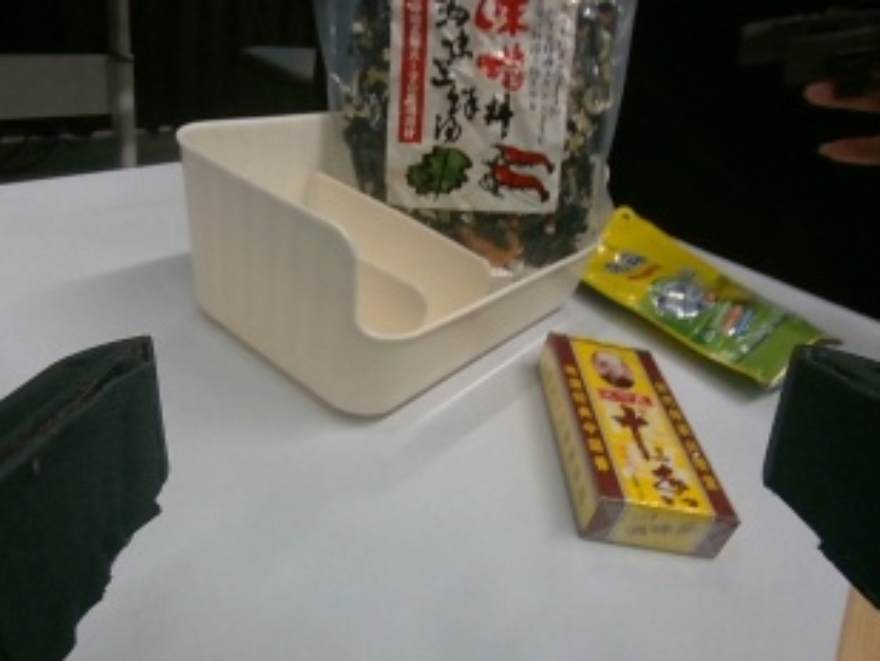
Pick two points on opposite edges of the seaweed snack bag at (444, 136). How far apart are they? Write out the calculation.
Real size ≈ 15.1 cm
Edge pixels: (346, 136), (610, 136)
Apparent size = 610 − 346 = 264 px
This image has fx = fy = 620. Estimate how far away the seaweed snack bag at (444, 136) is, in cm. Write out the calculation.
Distance from the camera = focal length × real size / apparent size = 620 × 15.1 / 264 = 35.5 cm
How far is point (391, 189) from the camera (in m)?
0.35
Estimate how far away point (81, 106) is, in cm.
162.7
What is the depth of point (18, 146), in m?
1.96
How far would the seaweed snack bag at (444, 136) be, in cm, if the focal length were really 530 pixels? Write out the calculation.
Distance from the camera = focal length × real size / apparent size = 530 × 15.1 / 264 = 30.3 cm
